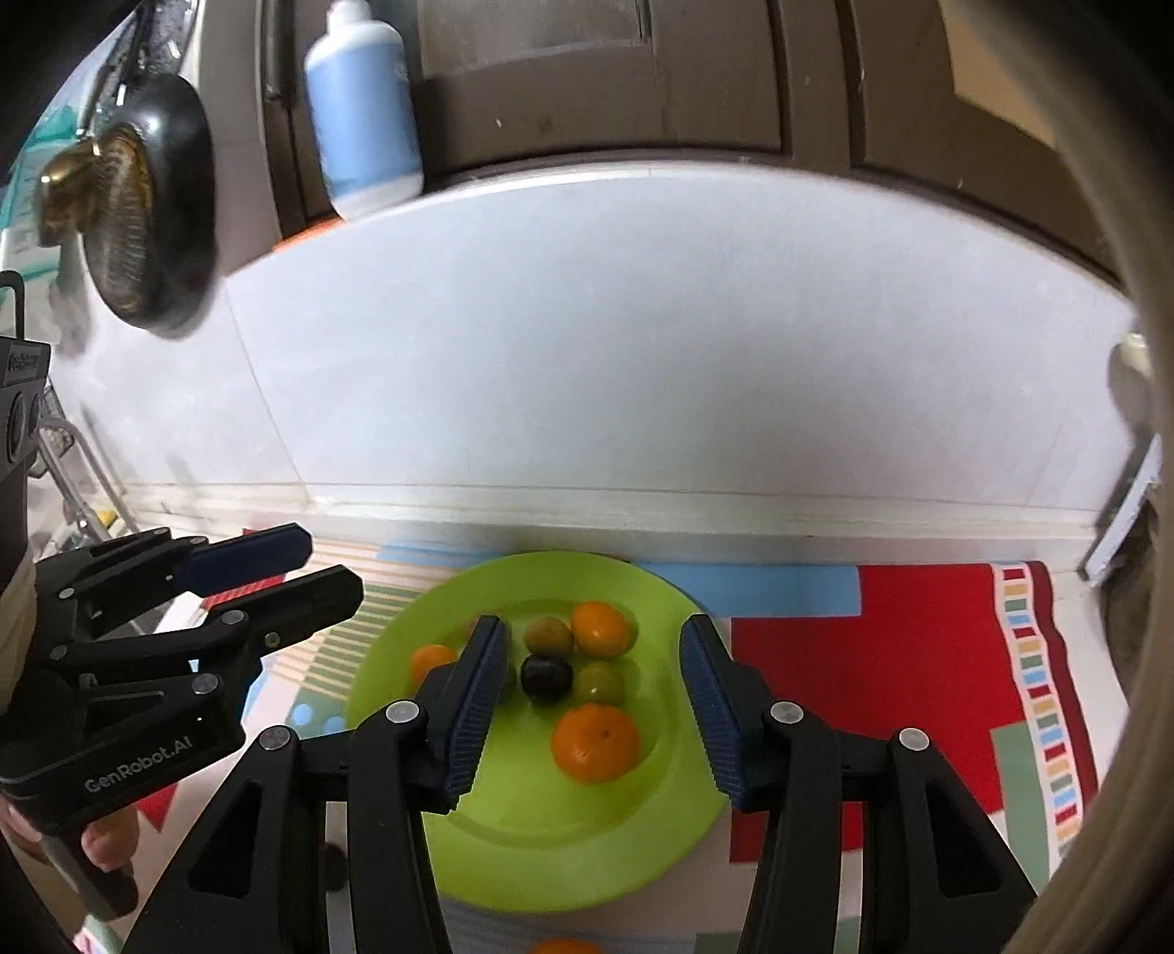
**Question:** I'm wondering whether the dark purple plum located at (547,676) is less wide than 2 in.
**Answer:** Yes.

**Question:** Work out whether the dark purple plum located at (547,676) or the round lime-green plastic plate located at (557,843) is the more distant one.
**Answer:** Looks like the dark purple plum.

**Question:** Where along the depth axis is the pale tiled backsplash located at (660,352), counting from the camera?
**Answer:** 8.6 in or so.

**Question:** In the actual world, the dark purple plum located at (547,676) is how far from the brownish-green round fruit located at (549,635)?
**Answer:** Straight line: 1.0 in.

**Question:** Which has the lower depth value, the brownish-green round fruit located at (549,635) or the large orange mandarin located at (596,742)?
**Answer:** The large orange mandarin, I think.

